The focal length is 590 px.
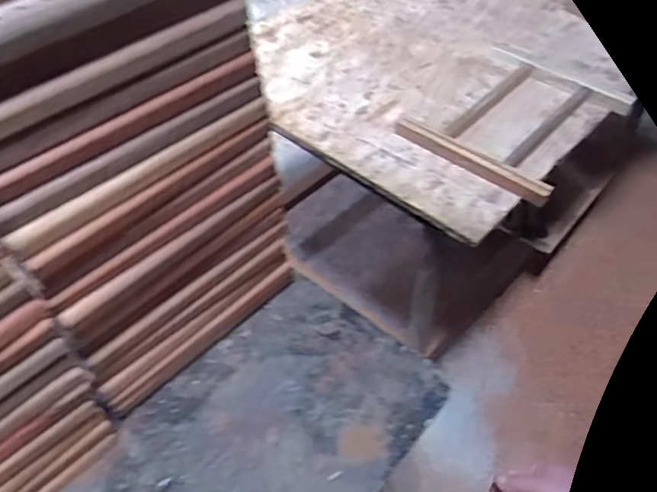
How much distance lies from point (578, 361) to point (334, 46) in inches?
44.23

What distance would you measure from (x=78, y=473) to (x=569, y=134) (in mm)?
1063

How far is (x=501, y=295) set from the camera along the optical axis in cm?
178.4

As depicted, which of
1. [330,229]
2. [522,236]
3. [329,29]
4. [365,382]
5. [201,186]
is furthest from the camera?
[330,229]

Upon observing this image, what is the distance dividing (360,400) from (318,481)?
125 mm

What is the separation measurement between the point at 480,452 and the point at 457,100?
0.889 m

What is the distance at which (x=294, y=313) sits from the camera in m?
0.922

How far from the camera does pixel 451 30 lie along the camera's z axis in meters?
1.484

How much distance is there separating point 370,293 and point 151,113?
53.16 inches

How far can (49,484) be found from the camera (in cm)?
73.3

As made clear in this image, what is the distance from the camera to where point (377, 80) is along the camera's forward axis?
52.66 inches

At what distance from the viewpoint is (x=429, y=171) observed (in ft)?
3.738

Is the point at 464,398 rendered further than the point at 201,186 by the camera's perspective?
Yes

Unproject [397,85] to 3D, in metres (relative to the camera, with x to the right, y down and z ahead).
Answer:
(0.154, -0.357, 1.313)

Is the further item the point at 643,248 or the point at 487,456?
the point at 643,248

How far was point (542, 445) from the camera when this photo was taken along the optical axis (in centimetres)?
155.9

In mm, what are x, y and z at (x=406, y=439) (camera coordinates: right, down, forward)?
(105, 261, 795)

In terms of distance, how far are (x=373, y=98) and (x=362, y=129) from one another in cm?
11.5

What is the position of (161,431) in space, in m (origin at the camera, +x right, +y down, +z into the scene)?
(-0.226, 0.252, 0.802)

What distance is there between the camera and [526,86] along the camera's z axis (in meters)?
1.303

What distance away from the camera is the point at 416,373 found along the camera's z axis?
2.819 ft

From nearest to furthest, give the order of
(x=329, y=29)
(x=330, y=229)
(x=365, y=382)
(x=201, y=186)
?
(x=201, y=186)
(x=365, y=382)
(x=329, y=29)
(x=330, y=229)

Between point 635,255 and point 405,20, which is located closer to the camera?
point 405,20
